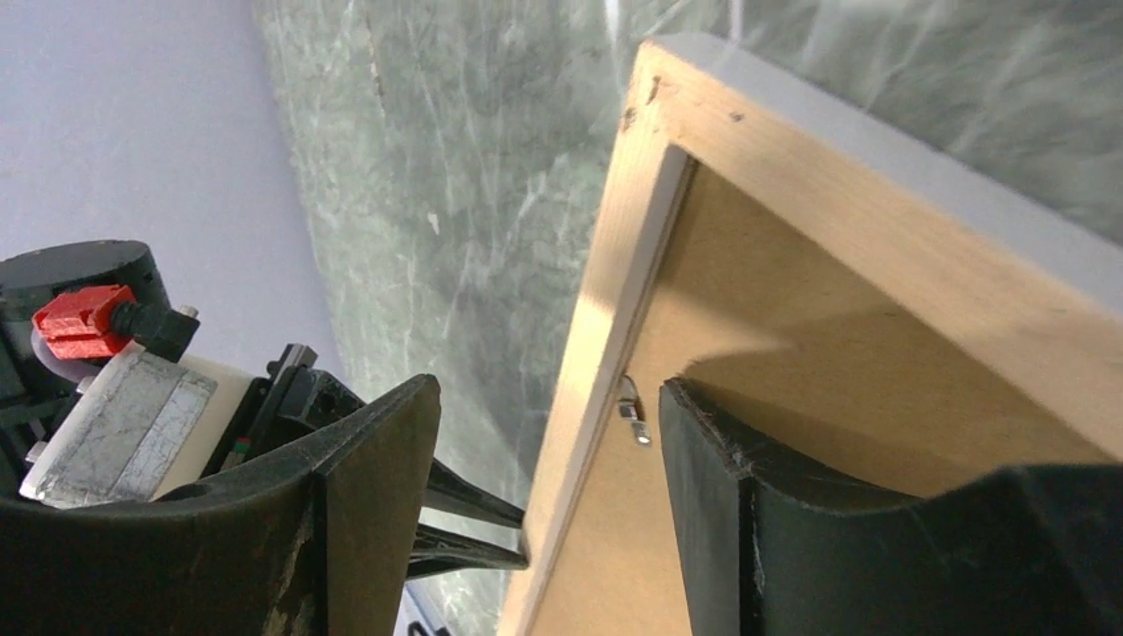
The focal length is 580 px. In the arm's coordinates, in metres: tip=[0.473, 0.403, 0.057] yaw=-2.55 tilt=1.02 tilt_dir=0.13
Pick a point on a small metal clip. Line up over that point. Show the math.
Small metal clip: at (629, 411)
Where the gripper would land: (631, 356)
Error right in the image: about -0.002 m
Error up in the image: about -0.021 m
Image right, in the arm's axes = (cos(yaw), sin(yaw)) = (cos(-2.55), sin(-2.55)) = (-0.830, -0.558)
Image up, in the arm's axes = (-sin(yaw), cos(yaw)) = (0.558, -0.830)
Move = error right * image right + error up * image up = -0.002 * (-0.830, -0.558) + (-0.021) * (0.558, -0.830) = (-0.010, 0.019) m
Goal = tip + move = (0.473, 0.403) + (-0.010, 0.019) = (0.463, 0.422) m
Distance to move = sqrt((-0.010)^2 + 0.019^2) = 0.021 m
Lined up to begin with (within 0.02 m)? 0.021 >= 0.02, so no
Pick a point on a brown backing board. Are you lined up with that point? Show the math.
Brown backing board: at (770, 323)
Where the gripper would land: (631, 356)
Error right in the image: about 0.039 m
Error up in the image: about 0.026 m
Image right, in the arm's axes = (cos(yaw), sin(yaw)) = (cos(-2.55), sin(-2.55)) = (-0.830, -0.558)
Image up, in the arm's axes = (-sin(yaw), cos(yaw)) = (0.558, -0.830)
Move = error right * image right + error up * image up = 0.039 * (-0.830, -0.558) + 0.026 * (0.558, -0.830) = (-0.018, -0.043) m
Goal = tip + move = (0.473, 0.403) + (-0.018, -0.043) = (0.455, 0.360) m
Distance to move = sqrt((-0.018)^2 + (-0.043)^2) = 0.047 m
Lined up (within 0.02 m)? 0.047 >= 0.02, so no
